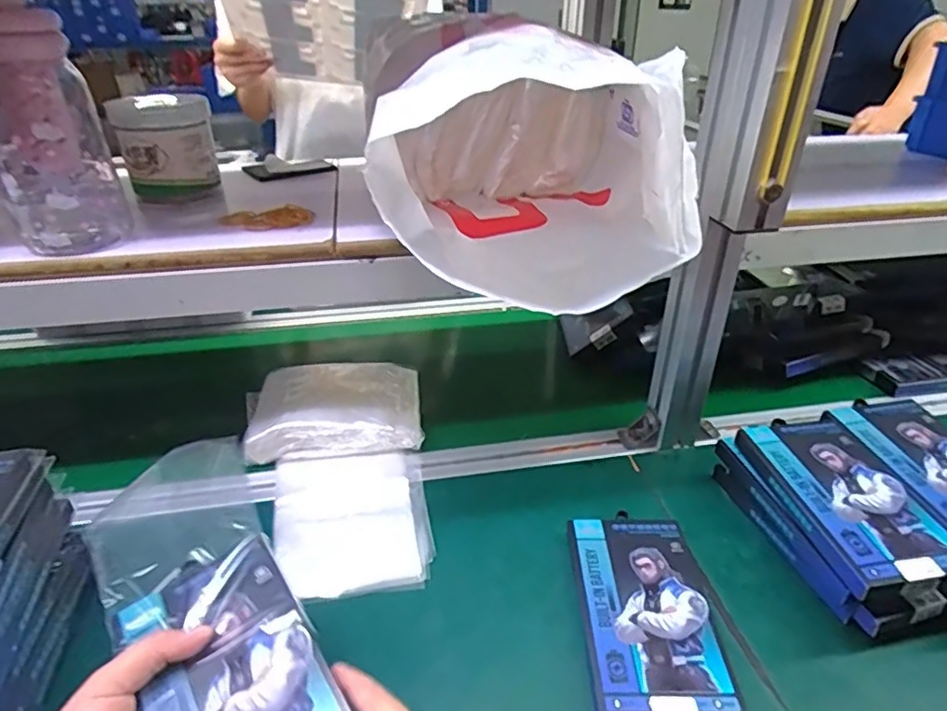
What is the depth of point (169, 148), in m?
0.535
